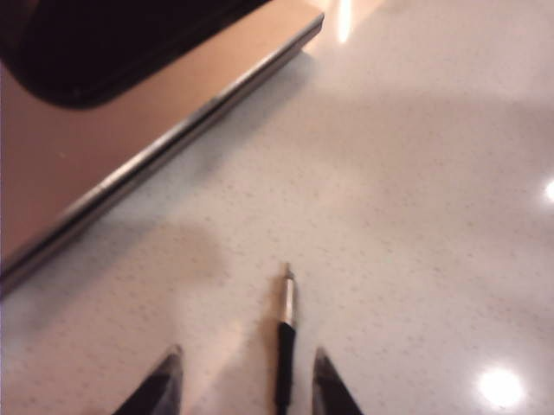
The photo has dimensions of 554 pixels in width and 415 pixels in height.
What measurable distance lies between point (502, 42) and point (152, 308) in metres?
0.310

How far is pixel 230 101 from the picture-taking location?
0.681 ft

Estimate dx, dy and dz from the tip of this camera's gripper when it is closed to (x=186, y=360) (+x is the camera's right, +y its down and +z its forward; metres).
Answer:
(-0.026, 0.017, 0.048)

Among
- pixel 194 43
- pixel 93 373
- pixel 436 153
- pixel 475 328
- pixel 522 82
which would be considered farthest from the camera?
pixel 522 82

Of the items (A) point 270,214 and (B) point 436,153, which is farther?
(B) point 436,153

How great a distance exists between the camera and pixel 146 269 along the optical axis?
161 mm

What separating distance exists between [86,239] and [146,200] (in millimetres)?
30

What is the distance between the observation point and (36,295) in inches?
5.91

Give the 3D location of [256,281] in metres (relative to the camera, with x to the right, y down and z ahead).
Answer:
(-0.012, 0.030, 0.164)

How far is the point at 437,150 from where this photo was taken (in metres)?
0.221

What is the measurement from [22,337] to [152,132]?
0.311 ft

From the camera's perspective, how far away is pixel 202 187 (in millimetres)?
189

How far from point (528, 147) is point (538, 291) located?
3.83 inches

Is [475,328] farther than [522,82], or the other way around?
[522,82]

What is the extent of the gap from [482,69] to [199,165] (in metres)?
0.211

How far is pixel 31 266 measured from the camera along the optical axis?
0.482 feet

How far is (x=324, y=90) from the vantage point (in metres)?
0.243

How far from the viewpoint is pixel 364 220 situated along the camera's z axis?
0.188 meters

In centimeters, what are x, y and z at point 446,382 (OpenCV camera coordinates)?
(6.1, 6.5, 14.8)

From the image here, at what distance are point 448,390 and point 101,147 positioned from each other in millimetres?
169

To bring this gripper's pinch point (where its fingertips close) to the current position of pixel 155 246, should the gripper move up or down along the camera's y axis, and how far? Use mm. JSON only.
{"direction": "up", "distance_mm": 22}

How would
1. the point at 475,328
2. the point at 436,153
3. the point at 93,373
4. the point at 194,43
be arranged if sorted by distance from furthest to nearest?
the point at 436,153 > the point at 475,328 > the point at 93,373 > the point at 194,43

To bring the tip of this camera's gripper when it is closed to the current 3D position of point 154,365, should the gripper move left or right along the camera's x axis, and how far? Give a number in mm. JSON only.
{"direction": "left", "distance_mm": 37}

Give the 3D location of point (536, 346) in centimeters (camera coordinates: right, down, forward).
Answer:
(10.2, 5.6, 16.0)

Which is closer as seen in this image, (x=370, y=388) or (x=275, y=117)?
(x=370, y=388)

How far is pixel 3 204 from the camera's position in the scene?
148mm

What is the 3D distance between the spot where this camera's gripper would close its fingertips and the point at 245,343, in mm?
55
